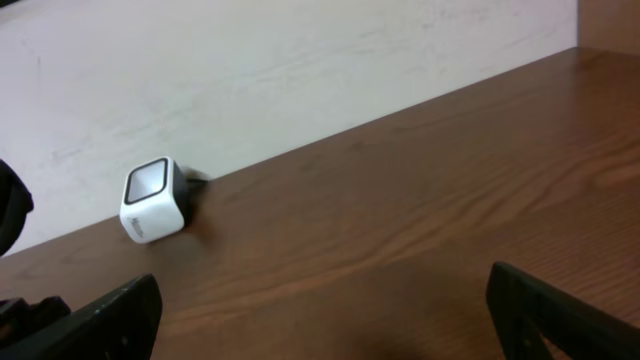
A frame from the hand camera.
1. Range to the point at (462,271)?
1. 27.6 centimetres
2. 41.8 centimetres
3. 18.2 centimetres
1
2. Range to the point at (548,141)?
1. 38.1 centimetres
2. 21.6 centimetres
1
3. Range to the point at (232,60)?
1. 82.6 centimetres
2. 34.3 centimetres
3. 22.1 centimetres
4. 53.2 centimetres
4
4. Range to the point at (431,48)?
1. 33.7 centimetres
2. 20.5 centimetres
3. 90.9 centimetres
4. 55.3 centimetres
4
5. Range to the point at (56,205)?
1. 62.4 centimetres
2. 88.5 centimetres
1
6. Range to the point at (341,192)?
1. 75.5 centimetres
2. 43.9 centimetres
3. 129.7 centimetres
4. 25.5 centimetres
2
